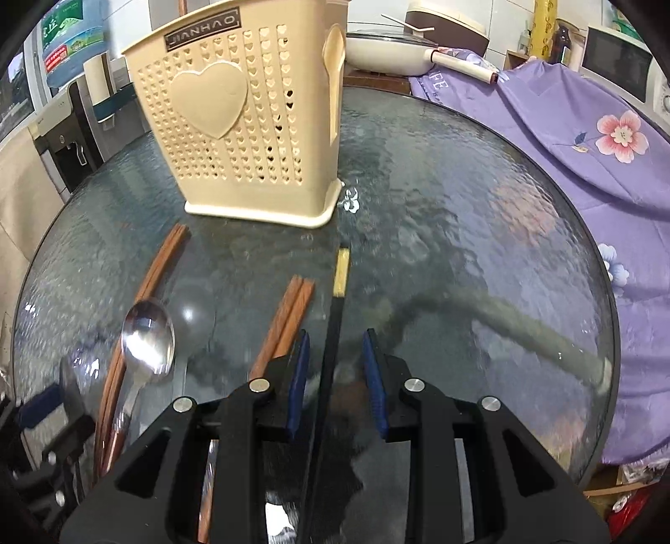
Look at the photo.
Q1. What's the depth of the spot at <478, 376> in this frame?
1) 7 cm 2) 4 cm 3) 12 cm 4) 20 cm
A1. 3)

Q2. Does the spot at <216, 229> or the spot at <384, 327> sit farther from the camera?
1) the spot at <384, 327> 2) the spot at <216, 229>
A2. 2)

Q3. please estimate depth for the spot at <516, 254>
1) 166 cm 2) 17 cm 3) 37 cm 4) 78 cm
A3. 2)

